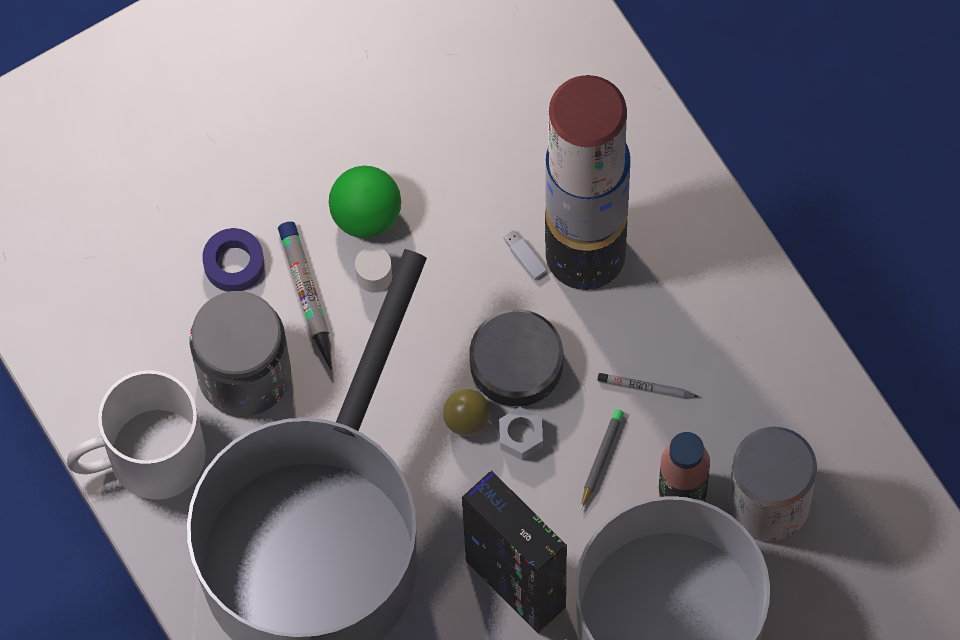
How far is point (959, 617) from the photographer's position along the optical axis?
3721 mm

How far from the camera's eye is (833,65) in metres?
4.87

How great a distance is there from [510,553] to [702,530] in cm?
22.8

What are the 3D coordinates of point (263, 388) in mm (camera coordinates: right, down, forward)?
(-194, 61, 3738)

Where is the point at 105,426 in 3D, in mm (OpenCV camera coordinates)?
(-333, 95, 3720)

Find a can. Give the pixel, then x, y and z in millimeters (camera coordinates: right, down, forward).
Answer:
(587, 135), at (90, -155, 3516)

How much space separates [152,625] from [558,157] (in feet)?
4.13

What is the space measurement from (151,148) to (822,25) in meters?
1.24

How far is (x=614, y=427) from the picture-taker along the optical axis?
3.78 metres

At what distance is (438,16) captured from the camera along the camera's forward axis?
12.896 feet

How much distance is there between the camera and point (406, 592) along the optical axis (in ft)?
12.11

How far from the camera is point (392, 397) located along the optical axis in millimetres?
3801

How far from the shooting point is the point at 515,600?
369.6 centimetres

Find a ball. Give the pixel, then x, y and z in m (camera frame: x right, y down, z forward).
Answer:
(365,202), at (-0.104, -0.107, 3.798)

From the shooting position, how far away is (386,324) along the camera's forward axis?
145.04 inches

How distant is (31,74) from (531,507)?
0.63m
